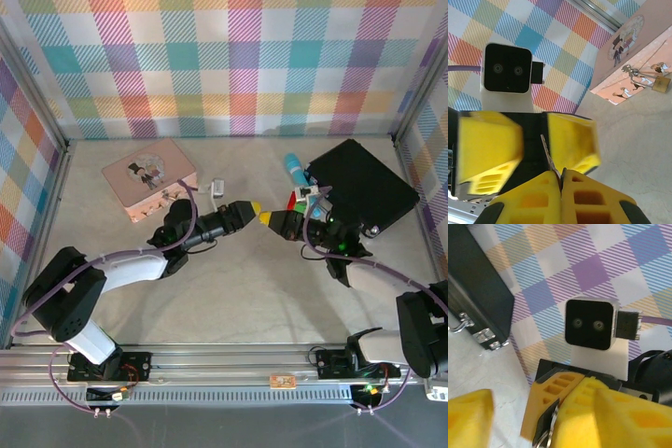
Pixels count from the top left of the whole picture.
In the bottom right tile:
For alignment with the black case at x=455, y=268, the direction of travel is left.
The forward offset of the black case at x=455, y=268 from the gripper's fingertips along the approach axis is 31.2 cm.
